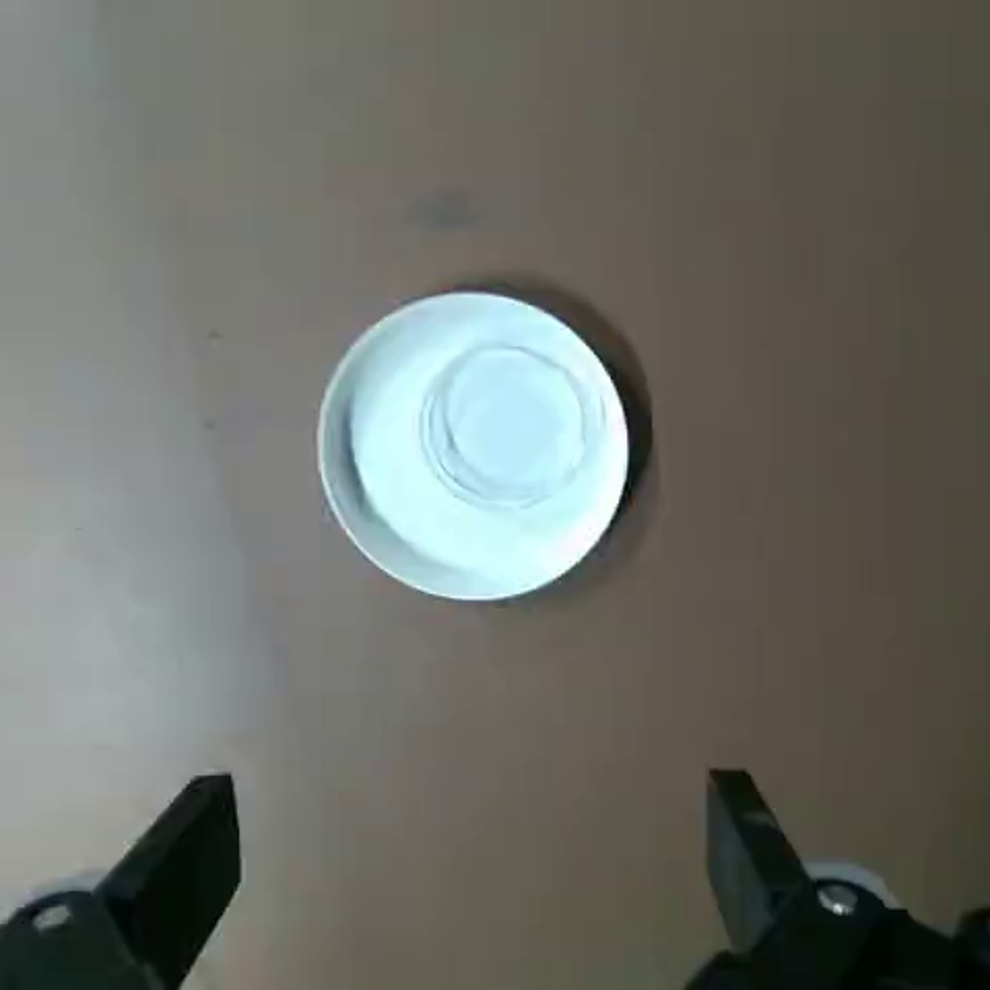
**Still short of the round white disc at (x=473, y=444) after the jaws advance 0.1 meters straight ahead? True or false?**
True.

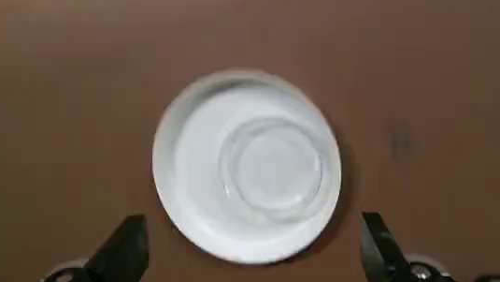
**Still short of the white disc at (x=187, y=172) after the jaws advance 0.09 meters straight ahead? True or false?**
True.

